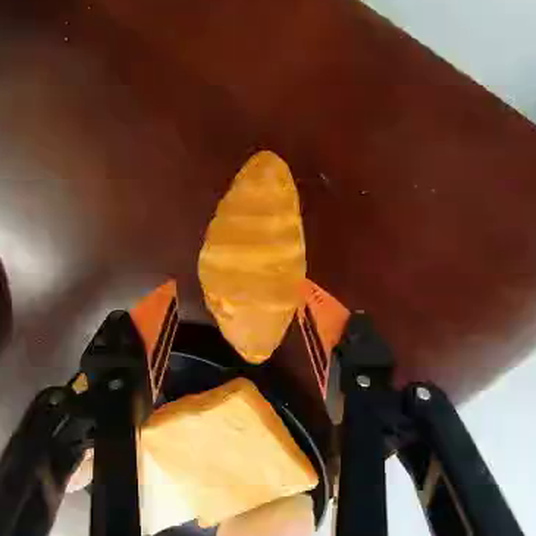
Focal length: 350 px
The width across the croissant works out to 2.5in.
The true length of the croissant, not its pixel size, is 5.1in.
The distance from the croissant to the black plate is 6.7in.
